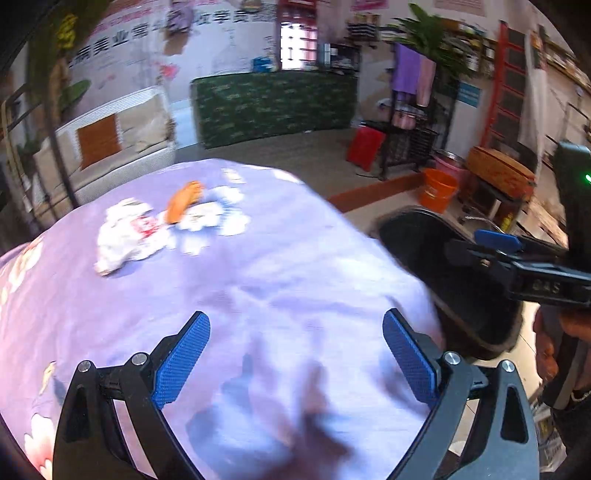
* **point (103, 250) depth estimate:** 20.7 cm.
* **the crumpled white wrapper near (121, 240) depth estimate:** 22.5 cm.
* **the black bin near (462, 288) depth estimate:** 36.1 cm.
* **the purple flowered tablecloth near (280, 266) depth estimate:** 23.1 cm.
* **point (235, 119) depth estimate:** 188.5 cm.
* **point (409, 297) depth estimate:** 20.2 cm.
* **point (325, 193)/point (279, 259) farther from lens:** Point (325, 193).
